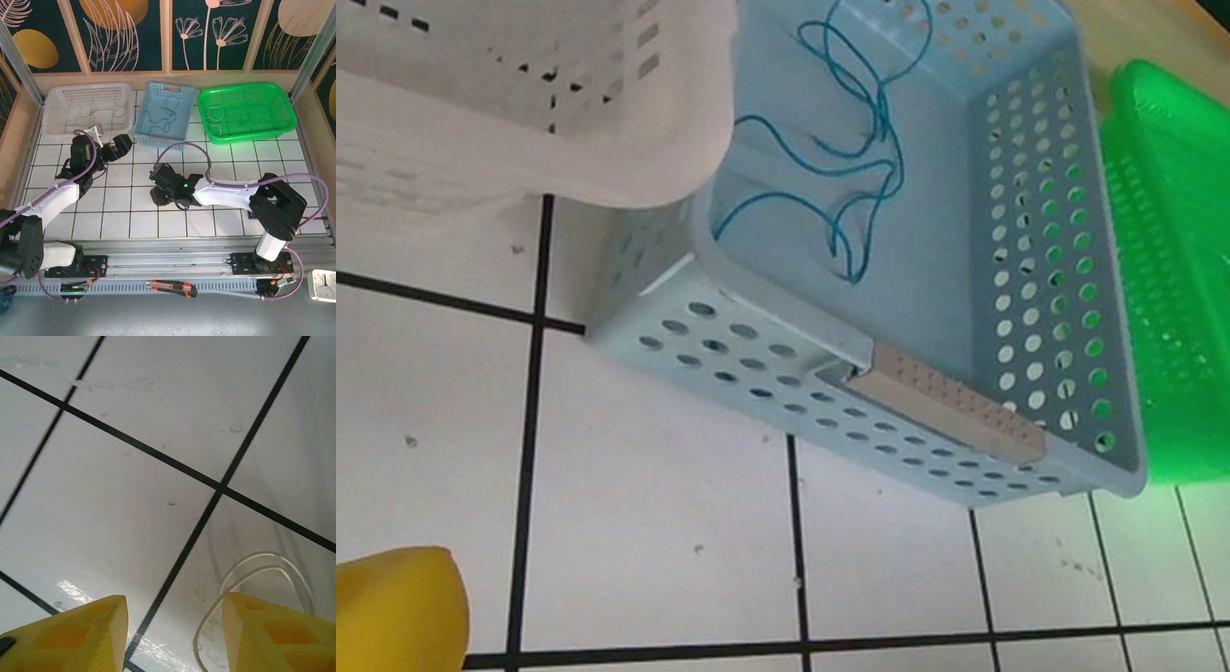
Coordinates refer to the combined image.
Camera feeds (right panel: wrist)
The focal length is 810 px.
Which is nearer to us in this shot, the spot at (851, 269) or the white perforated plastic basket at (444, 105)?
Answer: The white perforated plastic basket at (444, 105)
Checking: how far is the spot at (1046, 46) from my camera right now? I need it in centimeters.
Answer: Approx. 45.1 cm
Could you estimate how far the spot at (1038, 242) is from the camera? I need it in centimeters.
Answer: Approx. 39.5 cm
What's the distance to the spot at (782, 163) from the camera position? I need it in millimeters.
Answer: Approx. 363 mm
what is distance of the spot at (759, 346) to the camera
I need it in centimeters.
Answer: Approx. 24.8 cm
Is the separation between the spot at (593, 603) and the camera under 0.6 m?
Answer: Yes
